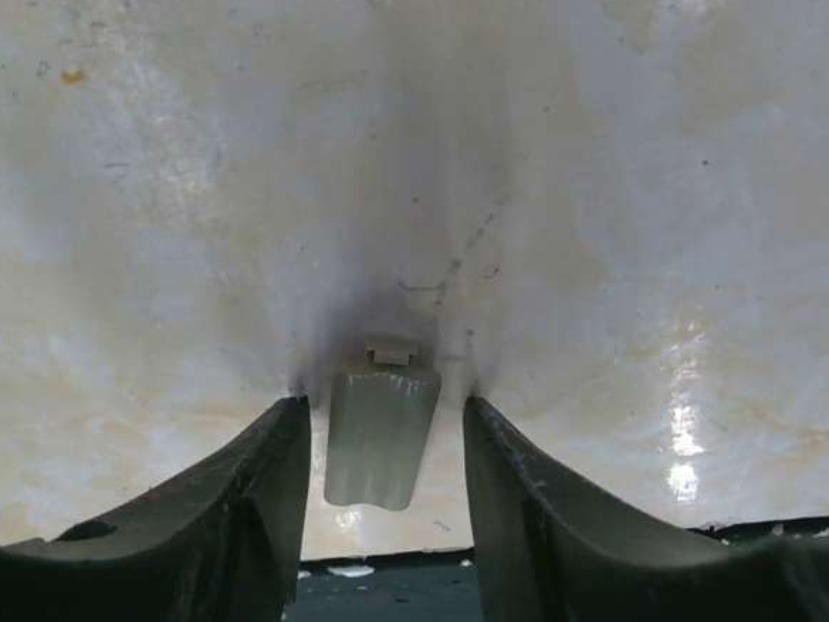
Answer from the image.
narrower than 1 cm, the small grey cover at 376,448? No.
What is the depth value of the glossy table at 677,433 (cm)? 15.0 cm.
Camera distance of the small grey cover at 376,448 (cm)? 14.9 cm.
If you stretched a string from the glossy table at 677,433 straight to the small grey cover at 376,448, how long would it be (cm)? 7.4 cm.
